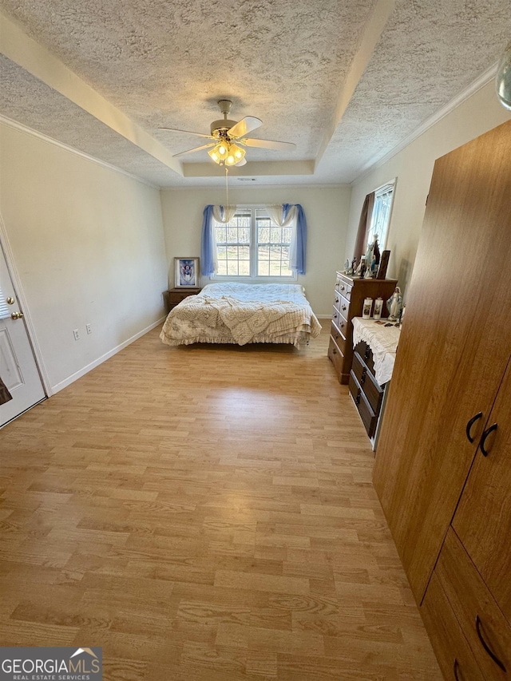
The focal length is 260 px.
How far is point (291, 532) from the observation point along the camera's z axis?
138 centimetres

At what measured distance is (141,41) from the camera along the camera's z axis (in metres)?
1.54

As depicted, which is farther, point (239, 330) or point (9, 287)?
point (239, 330)

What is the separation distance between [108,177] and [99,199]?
1.24ft

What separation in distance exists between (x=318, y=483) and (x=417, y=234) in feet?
7.32

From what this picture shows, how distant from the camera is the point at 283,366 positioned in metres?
3.26

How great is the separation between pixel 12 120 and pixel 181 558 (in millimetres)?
3408

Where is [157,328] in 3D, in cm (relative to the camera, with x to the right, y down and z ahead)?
(-183, -22, 482)

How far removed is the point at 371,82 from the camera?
164 cm

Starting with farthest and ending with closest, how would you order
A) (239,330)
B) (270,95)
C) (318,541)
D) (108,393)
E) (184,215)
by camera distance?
1. (184,215)
2. (239,330)
3. (108,393)
4. (270,95)
5. (318,541)

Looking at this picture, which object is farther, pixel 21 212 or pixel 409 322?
pixel 21 212

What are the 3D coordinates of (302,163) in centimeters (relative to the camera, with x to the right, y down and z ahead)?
(72, -275, 400)

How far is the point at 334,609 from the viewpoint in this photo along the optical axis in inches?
43.1

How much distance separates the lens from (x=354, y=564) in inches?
48.9

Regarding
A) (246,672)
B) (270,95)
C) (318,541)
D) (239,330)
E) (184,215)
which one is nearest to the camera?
(246,672)

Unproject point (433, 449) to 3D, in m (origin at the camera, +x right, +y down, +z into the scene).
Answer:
(0.70, 0.43, 1.02)

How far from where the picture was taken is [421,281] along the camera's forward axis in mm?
1159

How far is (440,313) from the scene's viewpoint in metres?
1.02

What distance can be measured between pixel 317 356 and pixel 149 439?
232 centimetres

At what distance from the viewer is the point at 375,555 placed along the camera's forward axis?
1.28 m

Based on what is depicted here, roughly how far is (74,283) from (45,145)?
1283mm

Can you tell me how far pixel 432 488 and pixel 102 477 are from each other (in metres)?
1.87
